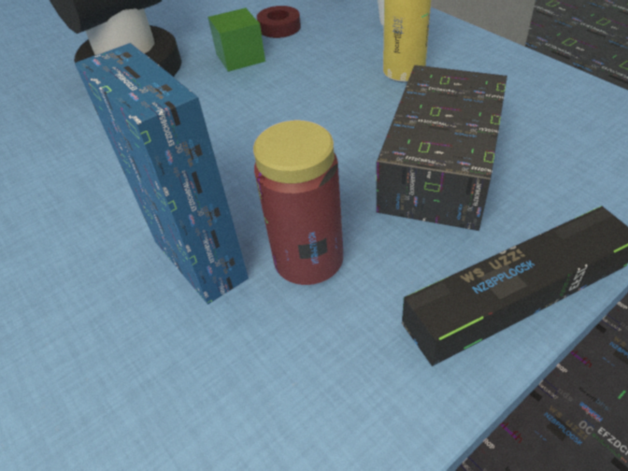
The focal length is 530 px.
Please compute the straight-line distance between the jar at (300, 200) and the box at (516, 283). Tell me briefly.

approx 0.172 metres

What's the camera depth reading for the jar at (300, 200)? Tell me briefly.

It's about 0.368 metres away.

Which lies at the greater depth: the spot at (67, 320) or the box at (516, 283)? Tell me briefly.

The spot at (67, 320), by depth.

